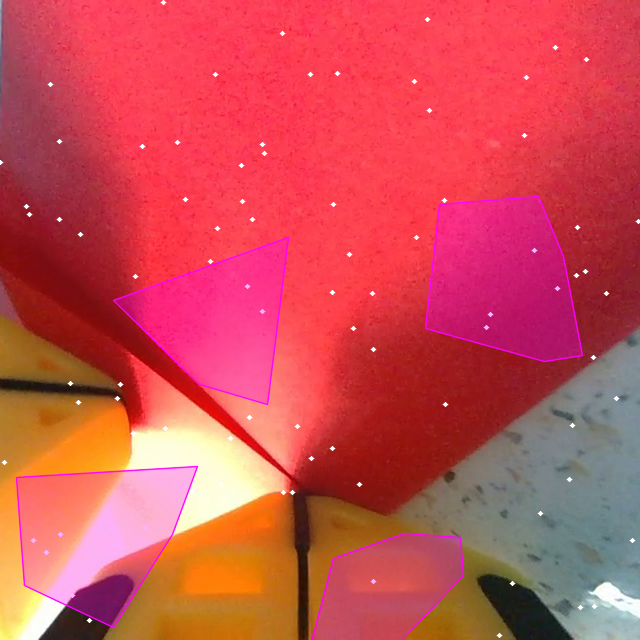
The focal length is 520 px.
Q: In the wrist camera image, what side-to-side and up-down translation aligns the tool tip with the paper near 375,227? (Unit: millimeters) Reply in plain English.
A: The lateral and vertical move bringing the gripper in line with the paper near 375,227 is 8 millimetres right and 55 millimetres up.
